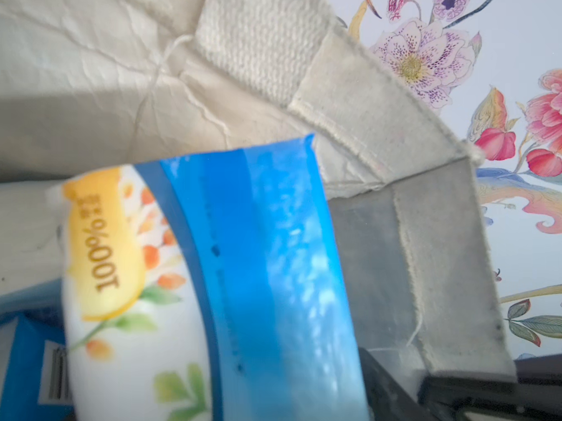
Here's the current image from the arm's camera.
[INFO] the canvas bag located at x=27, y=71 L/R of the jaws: left
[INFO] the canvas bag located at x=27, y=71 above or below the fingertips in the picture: above
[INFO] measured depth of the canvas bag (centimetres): 8.1
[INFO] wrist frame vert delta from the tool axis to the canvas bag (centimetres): 8.4 up
